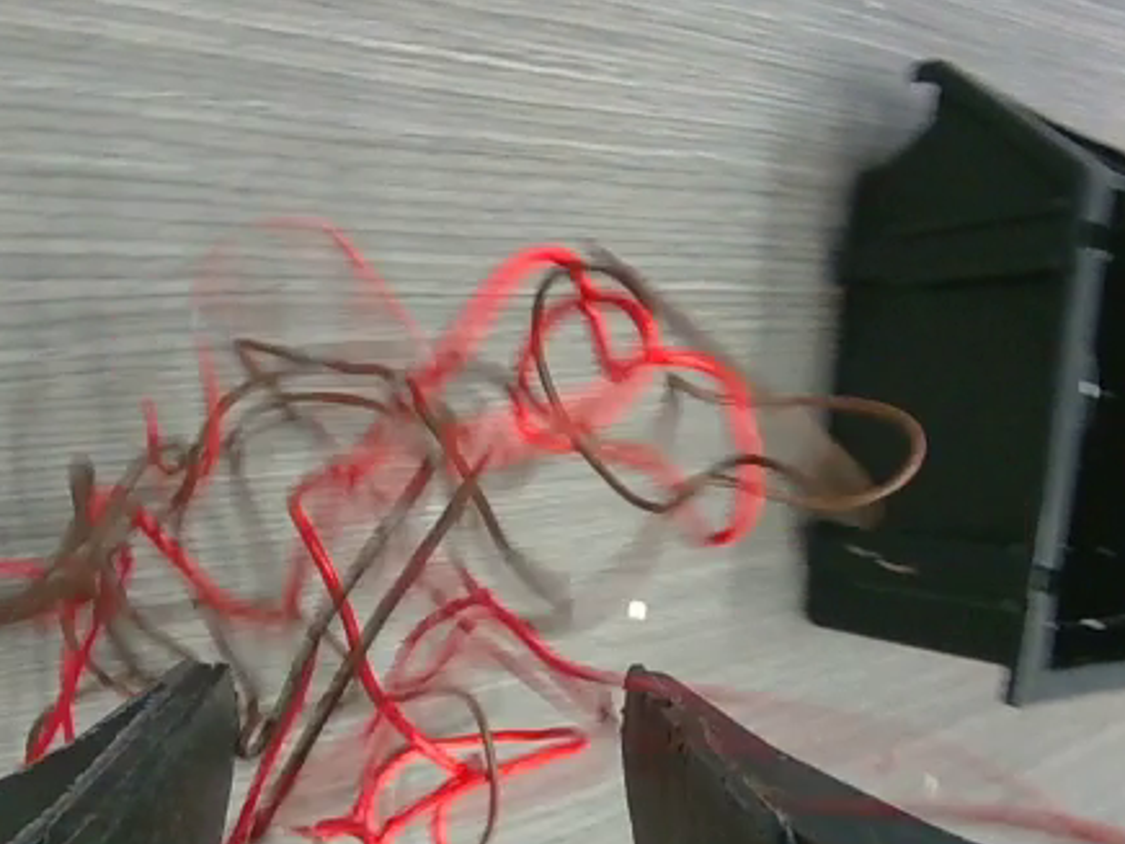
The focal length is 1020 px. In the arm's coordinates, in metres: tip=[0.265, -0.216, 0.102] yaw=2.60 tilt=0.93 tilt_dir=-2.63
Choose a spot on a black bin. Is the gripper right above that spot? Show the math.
Black bin: pixel (1046, 298)
Spot straight below the gripper: (209, 624)
Gap right in the image: about 0.199 m
Gap up in the image: about 0.078 m
Image right, in the arm's axes = (cos(yaw), sin(yaw)) = (cos(2.60), sin(2.60)) = (-0.857, 0.516)
Image up, in the arm's axes = (-sin(yaw), cos(yaw)) = (-0.516, -0.857)
Move = gap right * image right + gap up * image up = 0.199 * (-0.857, 0.516) + 0.078 * (-0.516, -0.857) = (-0.211, 0.036) m
Target = tip + move = (0.265, -0.216) + (-0.211, 0.036) = (0.054, -0.180) m
Length of the move = sqrt((-0.211)^2 + 0.036^2) = 0.214 m
Lined up (within 0.02 m)? 0.214 >= 0.02, so no
